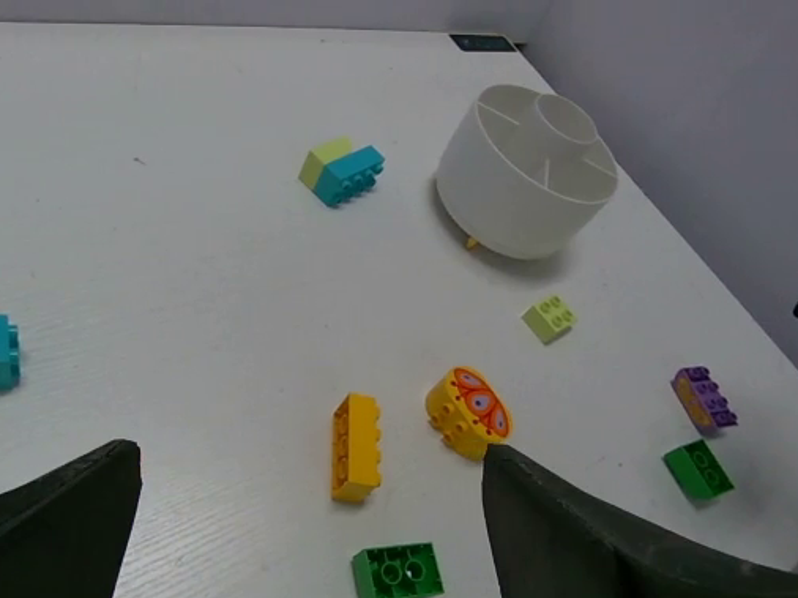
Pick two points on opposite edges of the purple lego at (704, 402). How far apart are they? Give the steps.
Real span ~ 6.3 cm
Opposite edges: (683, 368), (720, 429)
Span in pixels = sqrt((720 - 683)**2 + (429 - 368)**2) = 71 px
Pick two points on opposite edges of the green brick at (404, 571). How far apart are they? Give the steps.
Real span ~ 5.3 cm
Opposite edges: (355, 582), (436, 565)
Span in pixels = sqrt((436 - 355)**2 + (582 - 565)**2) = 83 px
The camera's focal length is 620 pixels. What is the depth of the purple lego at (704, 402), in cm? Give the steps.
Depth = focal length * real span / span in pixels = 620 * 6.3 / 71 = 55.0 cm
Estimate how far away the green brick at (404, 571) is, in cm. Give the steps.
Depth = focal length * real span / span in pixels = 620 * 5.3 / 83 = 39.6 cm
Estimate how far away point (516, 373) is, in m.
0.519
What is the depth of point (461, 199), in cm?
55.3
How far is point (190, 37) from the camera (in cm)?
59.2
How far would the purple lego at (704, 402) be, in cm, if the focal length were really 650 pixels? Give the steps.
Depth = focal length * real span / span in pixels = 650 * 6.3 / 71 = 57.7 cm
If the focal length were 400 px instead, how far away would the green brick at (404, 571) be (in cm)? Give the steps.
Depth = focal length * real span / span in pixels = 400 * 5.3 / 83 = 25.5 cm
